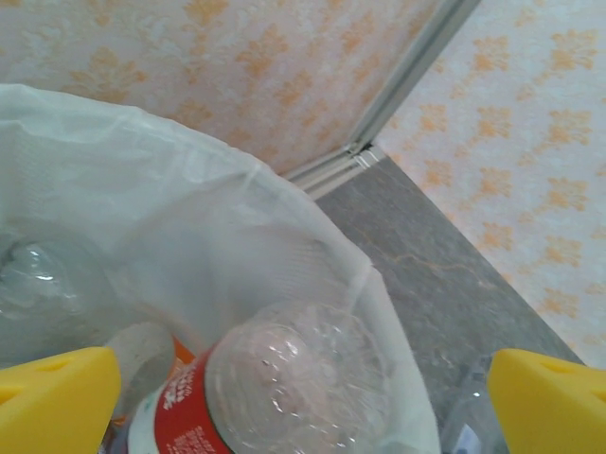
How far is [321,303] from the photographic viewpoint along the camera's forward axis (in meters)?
0.18

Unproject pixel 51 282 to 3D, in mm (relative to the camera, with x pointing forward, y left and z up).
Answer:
(224, 150, -33)

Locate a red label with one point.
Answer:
[187, 412]

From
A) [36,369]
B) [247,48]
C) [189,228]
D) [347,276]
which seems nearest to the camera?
[36,369]

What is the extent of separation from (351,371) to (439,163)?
0.55 m

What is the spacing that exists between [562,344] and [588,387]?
672mm

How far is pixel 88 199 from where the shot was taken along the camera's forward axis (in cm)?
18.8

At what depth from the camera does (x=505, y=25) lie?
1.598 feet

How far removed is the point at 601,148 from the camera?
0.47 meters

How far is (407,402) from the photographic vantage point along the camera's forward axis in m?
0.14

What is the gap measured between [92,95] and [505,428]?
28.3cm

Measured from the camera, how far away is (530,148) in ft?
1.74

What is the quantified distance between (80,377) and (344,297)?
0.367ft

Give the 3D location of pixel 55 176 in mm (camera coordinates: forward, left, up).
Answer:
(177, 116, 25)

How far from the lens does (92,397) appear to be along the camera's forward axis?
0.08 metres

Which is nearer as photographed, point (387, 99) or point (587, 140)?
point (587, 140)

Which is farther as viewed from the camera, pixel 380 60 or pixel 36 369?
pixel 380 60

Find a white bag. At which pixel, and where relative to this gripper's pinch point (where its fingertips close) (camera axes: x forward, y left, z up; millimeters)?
(189, 218), offset (100, 58, 40)

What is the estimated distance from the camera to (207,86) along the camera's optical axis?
1.048 feet
